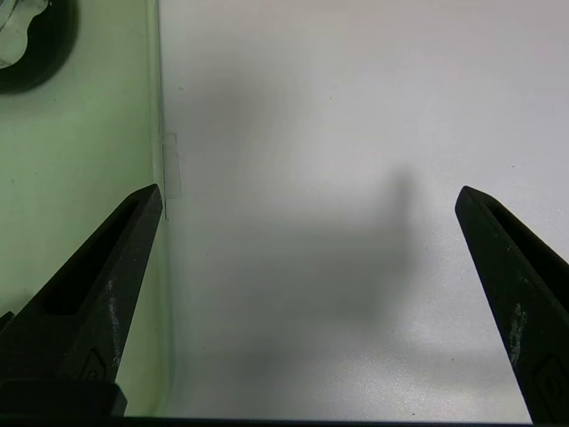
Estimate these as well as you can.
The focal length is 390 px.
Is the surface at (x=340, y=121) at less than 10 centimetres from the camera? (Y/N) N
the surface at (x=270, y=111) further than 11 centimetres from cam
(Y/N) Y
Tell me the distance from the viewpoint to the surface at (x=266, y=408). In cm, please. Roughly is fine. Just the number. 16
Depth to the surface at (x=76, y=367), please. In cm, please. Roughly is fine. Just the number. 7
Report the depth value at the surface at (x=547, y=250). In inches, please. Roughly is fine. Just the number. 4
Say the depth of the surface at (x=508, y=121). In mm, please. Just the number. 171
